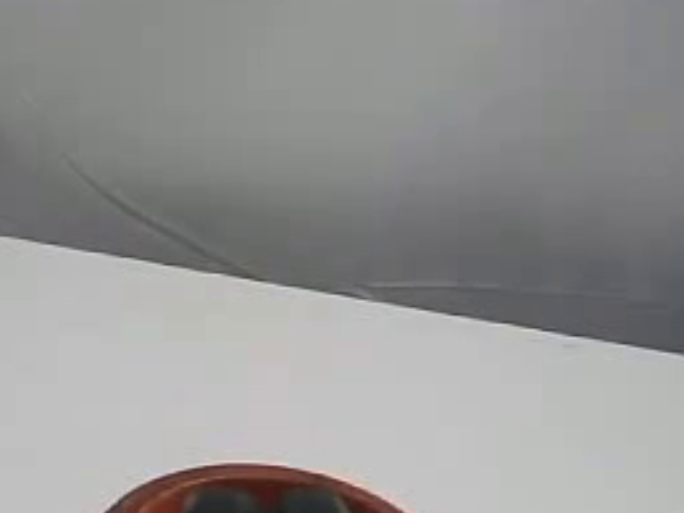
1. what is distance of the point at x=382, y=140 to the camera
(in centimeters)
The point at x=382, y=140 sits about 78.6 cm away.
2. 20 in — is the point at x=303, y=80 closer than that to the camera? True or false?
false
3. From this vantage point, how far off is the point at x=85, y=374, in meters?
Looks like 0.593 m.
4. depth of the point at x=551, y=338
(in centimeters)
It's 72.5 cm away.
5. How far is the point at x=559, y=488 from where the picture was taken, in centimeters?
It's about 57.0 cm away.
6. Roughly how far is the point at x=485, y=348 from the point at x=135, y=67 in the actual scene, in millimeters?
Looks like 270 mm.
